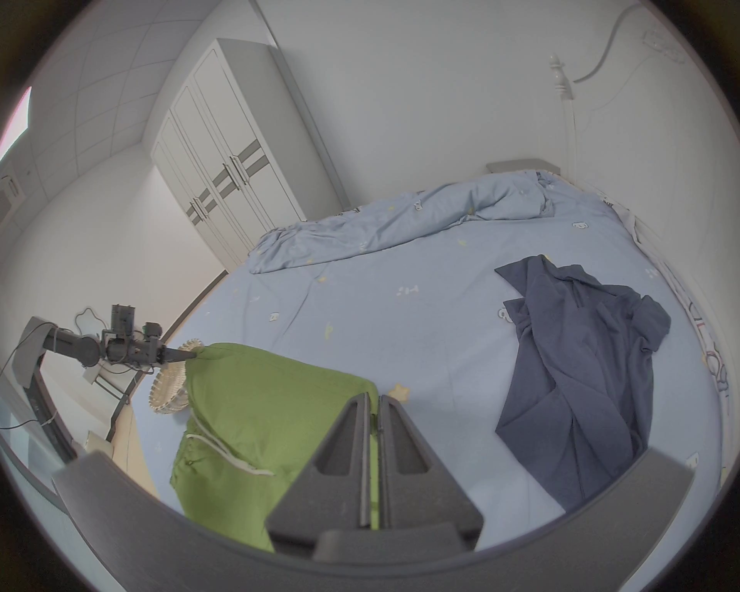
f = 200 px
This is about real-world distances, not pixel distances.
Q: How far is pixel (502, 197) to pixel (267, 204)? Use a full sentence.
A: The estimated distance from pixel (267, 204) to pixel (502, 197) is 1.430 m.
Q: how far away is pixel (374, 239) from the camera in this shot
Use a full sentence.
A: From the viewpoint of this photo, pixel (374, 239) is 0.644 m away.
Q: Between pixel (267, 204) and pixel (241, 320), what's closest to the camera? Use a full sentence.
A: Between pixel (267, 204) and pixel (241, 320), the one more in the foreground is pixel (241, 320).
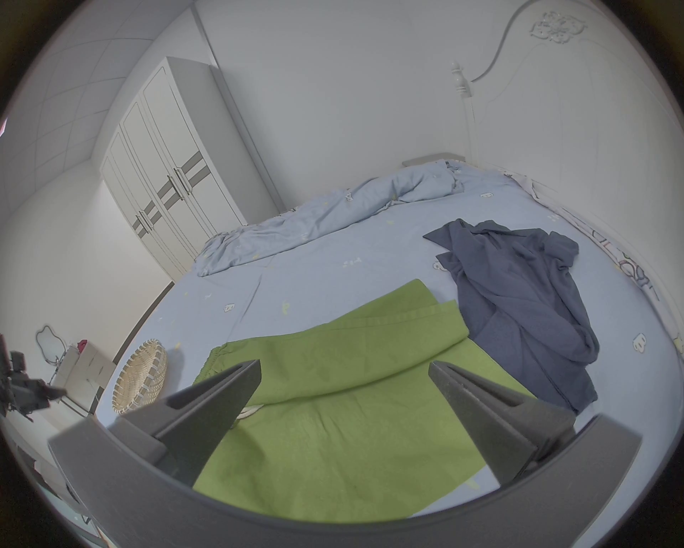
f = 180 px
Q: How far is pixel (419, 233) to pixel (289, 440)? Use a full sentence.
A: The estimated distance from pixel (289, 440) to pixel (419, 233) is 0.525 m.
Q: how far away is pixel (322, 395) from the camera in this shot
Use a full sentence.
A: From the viewpoint of this photo, pixel (322, 395) is 0.239 m away.
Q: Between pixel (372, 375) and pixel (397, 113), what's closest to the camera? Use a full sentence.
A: Between pixel (372, 375) and pixel (397, 113), the one more in the foreground is pixel (372, 375).
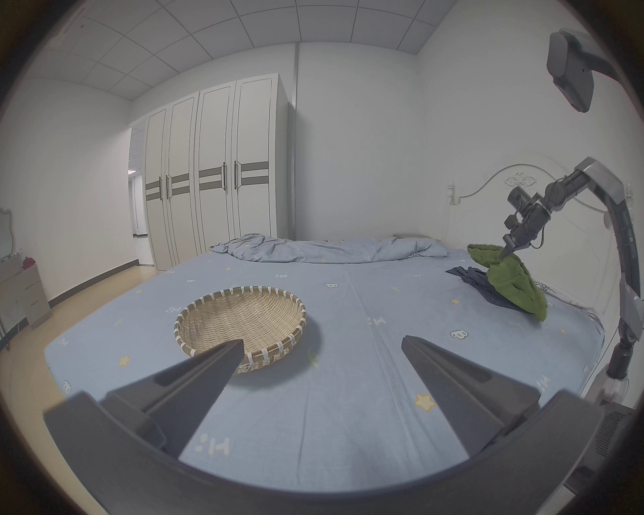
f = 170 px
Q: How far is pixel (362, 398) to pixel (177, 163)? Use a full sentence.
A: The estimated distance from pixel (177, 163) to pixel (362, 398) is 2.079 m.
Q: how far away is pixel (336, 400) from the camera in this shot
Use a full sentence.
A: From the viewpoint of this photo, pixel (336, 400) is 0.229 m away.
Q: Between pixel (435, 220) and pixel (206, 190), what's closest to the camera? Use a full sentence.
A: Between pixel (435, 220) and pixel (206, 190), the one more in the foreground is pixel (206, 190).
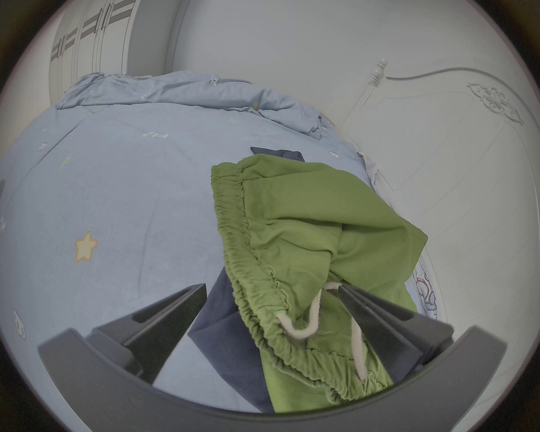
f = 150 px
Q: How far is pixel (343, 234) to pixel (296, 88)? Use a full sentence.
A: The estimated distance from pixel (296, 88) to pixel (343, 234) is 1.430 m.
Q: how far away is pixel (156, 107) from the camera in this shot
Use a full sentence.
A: From the viewpoint of this photo, pixel (156, 107) is 0.289 m away.
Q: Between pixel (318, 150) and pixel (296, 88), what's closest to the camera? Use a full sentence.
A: Between pixel (318, 150) and pixel (296, 88), the one more in the foreground is pixel (318, 150).
